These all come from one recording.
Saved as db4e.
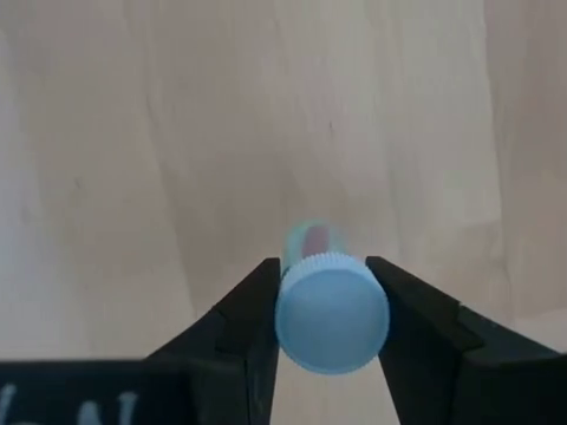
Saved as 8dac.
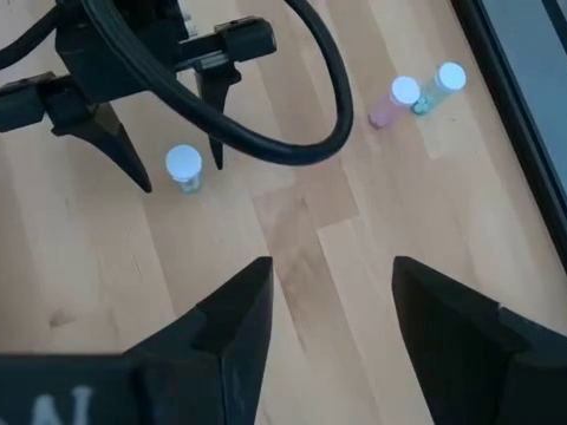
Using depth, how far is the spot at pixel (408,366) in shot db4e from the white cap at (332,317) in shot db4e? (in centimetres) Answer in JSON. {"estimate_cm": 1.8}
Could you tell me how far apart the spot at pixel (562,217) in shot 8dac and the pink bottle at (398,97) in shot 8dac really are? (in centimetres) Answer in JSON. {"estimate_cm": 22.9}
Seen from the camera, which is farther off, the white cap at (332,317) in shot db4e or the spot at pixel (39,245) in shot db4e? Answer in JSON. {"estimate": "spot at pixel (39,245) in shot db4e"}
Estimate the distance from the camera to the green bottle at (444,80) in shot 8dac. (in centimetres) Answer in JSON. {"estimate_cm": 33.9}
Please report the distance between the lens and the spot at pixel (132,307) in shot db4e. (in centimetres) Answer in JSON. {"estimate_cm": 16.7}
